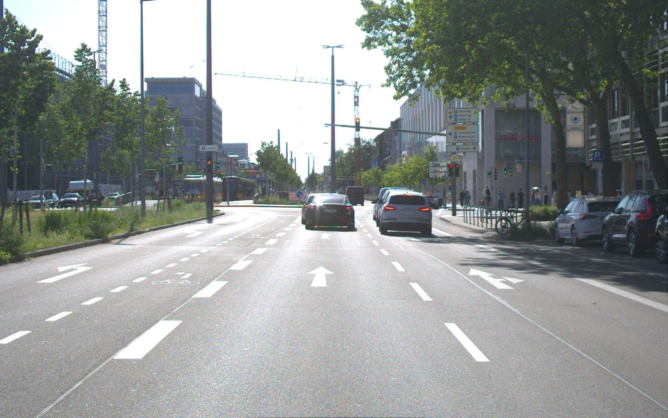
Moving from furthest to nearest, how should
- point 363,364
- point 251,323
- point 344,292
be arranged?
point 344,292, point 251,323, point 363,364

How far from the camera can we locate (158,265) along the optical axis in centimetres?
2204

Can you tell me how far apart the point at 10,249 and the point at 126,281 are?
17.3ft

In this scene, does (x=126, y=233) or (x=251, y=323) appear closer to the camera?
(x=251, y=323)

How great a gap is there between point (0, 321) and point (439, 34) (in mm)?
33770

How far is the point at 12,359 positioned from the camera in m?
10.2

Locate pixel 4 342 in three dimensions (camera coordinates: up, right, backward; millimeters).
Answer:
(-1286, -3084, -11226)

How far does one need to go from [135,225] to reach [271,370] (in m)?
29.0

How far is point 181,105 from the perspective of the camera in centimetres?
5942

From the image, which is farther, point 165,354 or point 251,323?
point 251,323

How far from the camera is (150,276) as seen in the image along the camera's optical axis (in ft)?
63.1

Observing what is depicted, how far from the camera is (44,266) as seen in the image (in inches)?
832

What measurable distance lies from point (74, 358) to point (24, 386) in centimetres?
146

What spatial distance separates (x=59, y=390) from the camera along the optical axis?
8698 millimetres

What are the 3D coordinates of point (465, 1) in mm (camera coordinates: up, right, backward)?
(6267, 4143, -37017)

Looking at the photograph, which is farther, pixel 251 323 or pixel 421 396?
pixel 251 323

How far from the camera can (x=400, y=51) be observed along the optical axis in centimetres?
5117

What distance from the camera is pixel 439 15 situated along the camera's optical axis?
44539 millimetres

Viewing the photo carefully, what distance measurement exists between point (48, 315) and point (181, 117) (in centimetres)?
4655

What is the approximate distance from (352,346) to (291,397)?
295 centimetres

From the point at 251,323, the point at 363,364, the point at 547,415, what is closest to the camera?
the point at 547,415

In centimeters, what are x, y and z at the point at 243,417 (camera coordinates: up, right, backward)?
(-140, -59, -791)

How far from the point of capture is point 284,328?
500 inches
